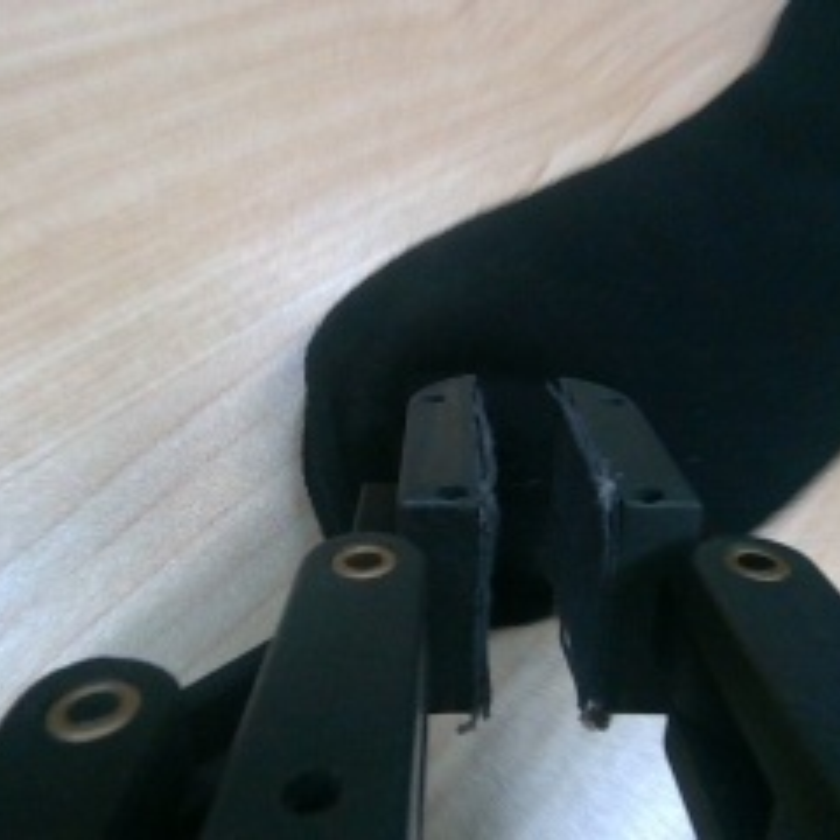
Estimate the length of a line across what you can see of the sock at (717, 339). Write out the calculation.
Physical span ≈ 8.0 cm
Opposite edges: (605, 166), (807, 478)
Span in pixels = √((807 − 605)² + (478 − 166)²) = 372 px
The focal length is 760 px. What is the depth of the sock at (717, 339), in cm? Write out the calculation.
Distance from the camera = focal length × physical span / span in pixels = 760 × 8.0 / 372 = 16.3 cm
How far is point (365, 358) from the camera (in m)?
0.118
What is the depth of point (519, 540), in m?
0.106
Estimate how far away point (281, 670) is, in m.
0.057
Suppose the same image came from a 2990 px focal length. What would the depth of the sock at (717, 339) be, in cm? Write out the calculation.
Distance from the camera = focal length × physical span / span in pixels = 2990 × 8.0 / 372 = 64.3 cm
